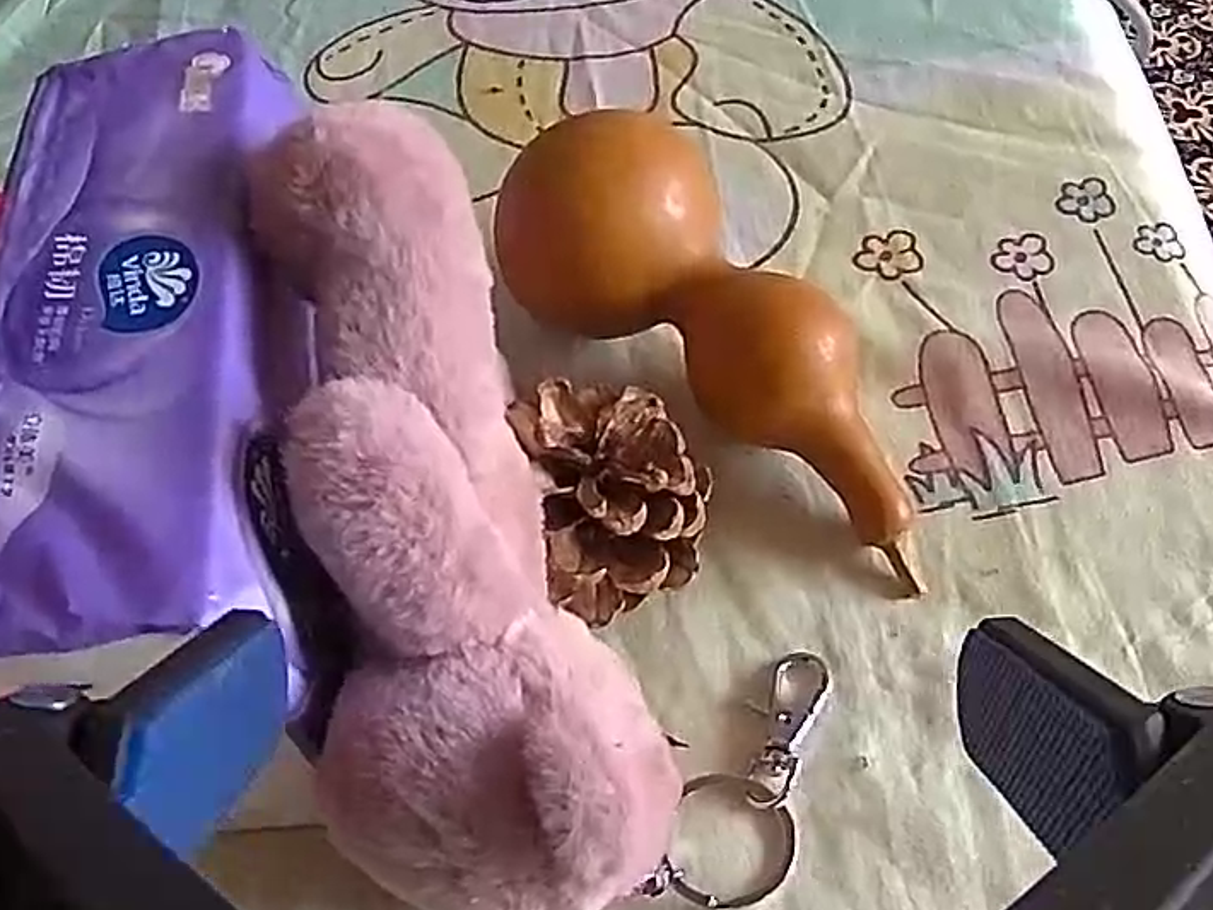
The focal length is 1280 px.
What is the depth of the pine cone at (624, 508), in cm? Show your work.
Physical size ~ 4.5 cm
Edge pixels: (597, 387), (645, 599)
Apparent size = sqrt((645 - 597)**2 + (599 - 387)**2) = 217 px
Distance = focal length * physical size / apparent size = 1280 * 4.5 / 217 = 26.5 cm
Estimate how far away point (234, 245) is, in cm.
23.0
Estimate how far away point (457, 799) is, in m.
0.188
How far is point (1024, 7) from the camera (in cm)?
38.5
